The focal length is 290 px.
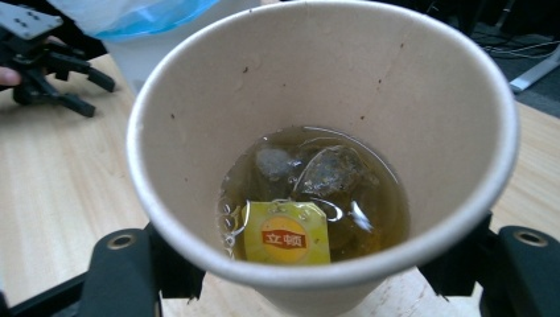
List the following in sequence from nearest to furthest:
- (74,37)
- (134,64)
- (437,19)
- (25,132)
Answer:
(134,64) → (25,132) → (74,37) → (437,19)

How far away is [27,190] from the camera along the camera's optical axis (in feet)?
1.11

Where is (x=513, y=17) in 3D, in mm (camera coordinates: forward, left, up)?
(1694, -1387, 834)

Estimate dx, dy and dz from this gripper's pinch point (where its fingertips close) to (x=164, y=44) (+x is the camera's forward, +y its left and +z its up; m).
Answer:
(0.174, 0.124, 0.121)

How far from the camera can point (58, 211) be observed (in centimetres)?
31.6

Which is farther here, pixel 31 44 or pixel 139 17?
pixel 31 44

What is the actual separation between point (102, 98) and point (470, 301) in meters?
0.53

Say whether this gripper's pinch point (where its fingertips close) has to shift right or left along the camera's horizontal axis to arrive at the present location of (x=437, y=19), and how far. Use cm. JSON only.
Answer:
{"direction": "right", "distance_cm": 100.7}

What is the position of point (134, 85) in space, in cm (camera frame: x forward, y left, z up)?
(35.8, 18.2, 9.2)

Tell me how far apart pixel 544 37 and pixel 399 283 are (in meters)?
2.19

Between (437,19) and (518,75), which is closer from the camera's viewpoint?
(518,75)

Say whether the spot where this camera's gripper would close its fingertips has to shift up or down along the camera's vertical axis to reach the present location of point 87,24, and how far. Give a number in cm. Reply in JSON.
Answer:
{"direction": "up", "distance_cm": 13.9}

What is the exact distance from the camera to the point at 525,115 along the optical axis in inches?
14.58

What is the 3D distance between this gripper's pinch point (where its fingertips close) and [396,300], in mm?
188

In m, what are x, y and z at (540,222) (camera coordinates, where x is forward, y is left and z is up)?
(0.273, -0.250, -0.062)

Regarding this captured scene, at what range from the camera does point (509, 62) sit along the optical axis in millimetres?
1578

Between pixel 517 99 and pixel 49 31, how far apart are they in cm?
177.5

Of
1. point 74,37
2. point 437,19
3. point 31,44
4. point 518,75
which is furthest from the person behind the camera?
point 437,19

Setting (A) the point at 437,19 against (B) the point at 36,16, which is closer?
(B) the point at 36,16

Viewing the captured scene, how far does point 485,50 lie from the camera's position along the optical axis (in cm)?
166.5

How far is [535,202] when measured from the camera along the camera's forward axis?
0.944 feet

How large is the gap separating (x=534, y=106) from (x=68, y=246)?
1.81 m

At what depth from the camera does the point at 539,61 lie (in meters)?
1.55

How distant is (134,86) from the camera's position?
362 millimetres

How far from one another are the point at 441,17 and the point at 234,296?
7.170 feet

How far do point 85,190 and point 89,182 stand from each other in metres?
0.01

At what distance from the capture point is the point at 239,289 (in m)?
0.25
